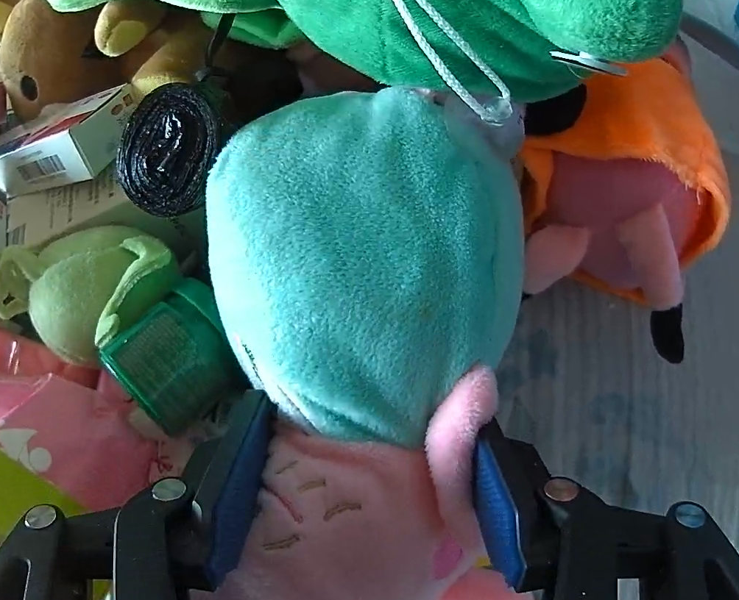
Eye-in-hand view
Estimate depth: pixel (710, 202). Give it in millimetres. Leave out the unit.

134

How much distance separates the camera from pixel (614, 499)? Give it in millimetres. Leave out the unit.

156

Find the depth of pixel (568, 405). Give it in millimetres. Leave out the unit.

172

